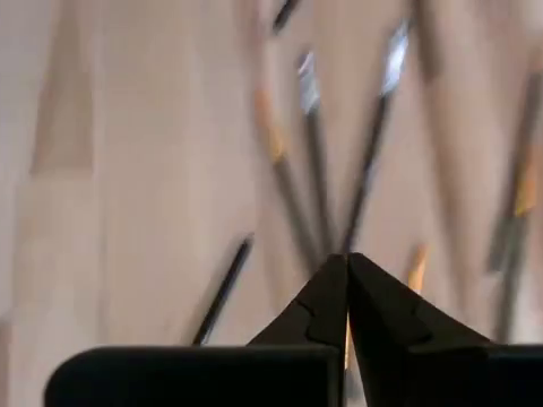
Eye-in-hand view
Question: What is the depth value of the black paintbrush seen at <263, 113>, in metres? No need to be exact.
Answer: around 0.20 meters

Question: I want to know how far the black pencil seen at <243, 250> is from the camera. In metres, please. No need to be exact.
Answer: around 0.18 meters

